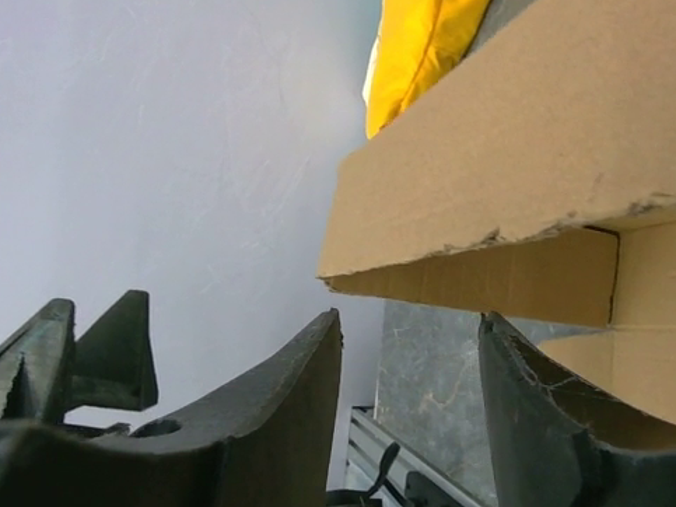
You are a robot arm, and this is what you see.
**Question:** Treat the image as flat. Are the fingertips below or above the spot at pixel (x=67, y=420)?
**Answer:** Above.

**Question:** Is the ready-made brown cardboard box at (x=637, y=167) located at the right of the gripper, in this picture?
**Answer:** Yes.

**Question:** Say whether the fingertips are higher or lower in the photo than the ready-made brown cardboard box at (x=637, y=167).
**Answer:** Lower.

